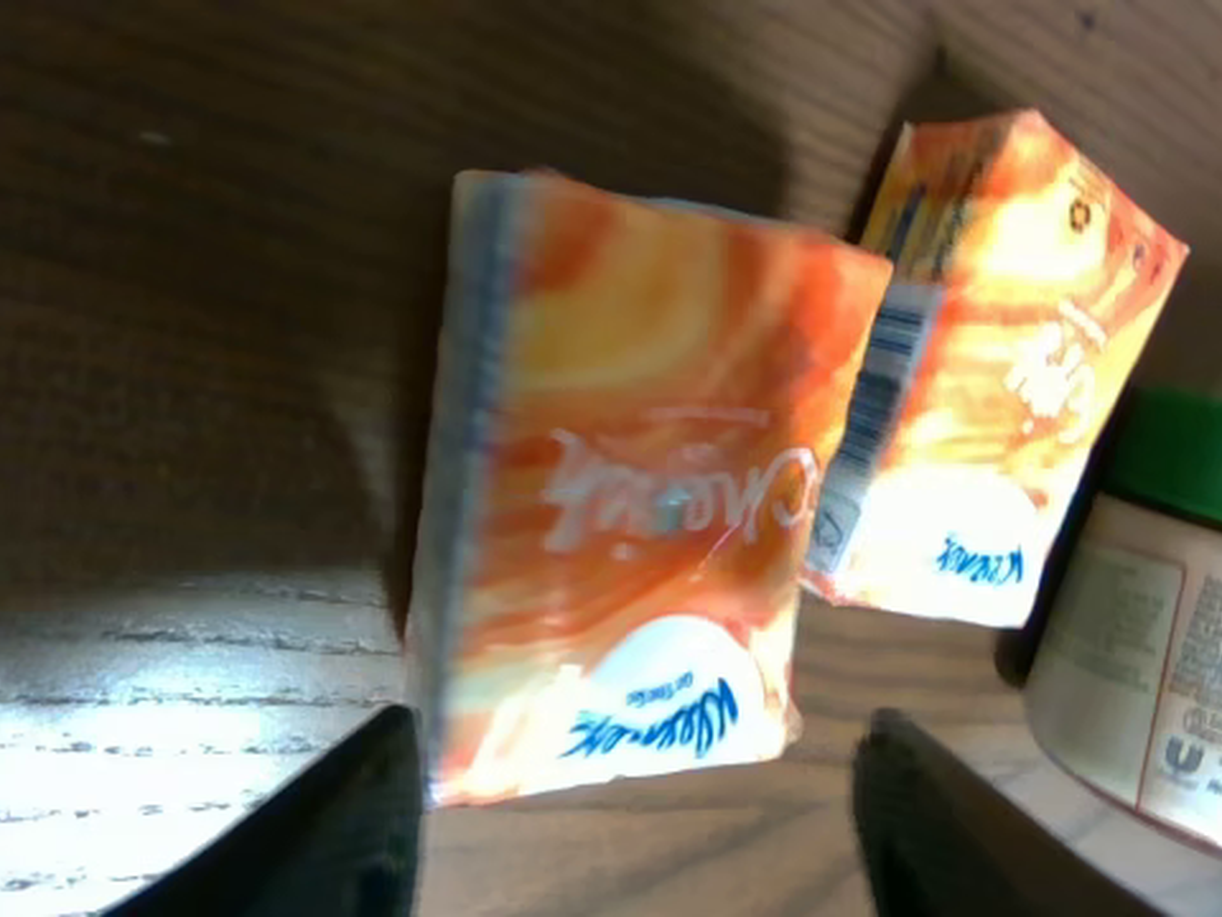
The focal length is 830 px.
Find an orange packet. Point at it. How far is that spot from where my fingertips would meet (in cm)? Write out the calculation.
Where the fingertips would meet: pixel (623, 751), depth ~ 9.5 cm
Orange packet: pixel (1037, 263), depth ~ 12.1 cm
Forward = object depth - fingertip depth = 12.1 - 9.5 = 2.6 cm
Right of the fingertips ~ 6.1 cm
Down from the fingertips ~ -6.2 cm
Total distance = sqrt(forward**2 + right**2 + down**2) = sqrt(2.6**2 + 6.1**2 + (-6.2)**2) = 9.1 cm
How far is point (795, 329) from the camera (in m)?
0.10
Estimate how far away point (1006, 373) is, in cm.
12.3
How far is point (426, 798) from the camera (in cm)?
9.7
